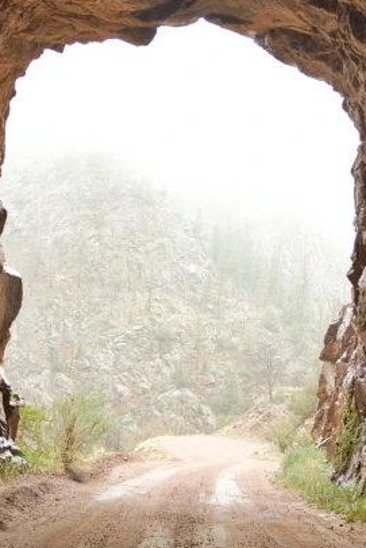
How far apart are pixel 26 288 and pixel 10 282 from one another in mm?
57903

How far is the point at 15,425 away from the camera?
16494mm

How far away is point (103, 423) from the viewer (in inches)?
780

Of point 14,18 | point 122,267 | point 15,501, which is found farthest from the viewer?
point 122,267

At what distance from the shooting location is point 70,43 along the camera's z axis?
14.6m

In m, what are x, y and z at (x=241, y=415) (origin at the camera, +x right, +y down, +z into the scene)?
(4.73, 11.39, 58.04)

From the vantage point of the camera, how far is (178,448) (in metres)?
33.1

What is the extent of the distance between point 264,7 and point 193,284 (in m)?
67.2

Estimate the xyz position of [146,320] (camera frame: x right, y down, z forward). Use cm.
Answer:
(-370, 457, 7027)

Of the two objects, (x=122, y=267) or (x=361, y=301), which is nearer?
(x=361, y=301)

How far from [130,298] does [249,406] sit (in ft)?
61.6

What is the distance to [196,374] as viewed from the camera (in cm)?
6585

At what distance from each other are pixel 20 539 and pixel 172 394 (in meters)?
53.9

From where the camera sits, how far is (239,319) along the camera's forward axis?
256 feet

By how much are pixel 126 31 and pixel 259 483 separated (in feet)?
40.0

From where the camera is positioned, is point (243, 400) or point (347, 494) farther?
point (243, 400)

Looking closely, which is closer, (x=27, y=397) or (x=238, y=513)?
(x=238, y=513)

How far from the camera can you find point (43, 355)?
65351 millimetres

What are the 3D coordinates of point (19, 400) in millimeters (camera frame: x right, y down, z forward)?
(-4125, 3140, 17723)

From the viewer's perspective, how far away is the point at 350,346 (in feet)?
81.1

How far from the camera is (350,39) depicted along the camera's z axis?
481 inches

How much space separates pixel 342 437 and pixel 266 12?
1006 cm

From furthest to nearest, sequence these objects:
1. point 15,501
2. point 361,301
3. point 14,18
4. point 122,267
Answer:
point 122,267 > point 361,301 > point 14,18 > point 15,501
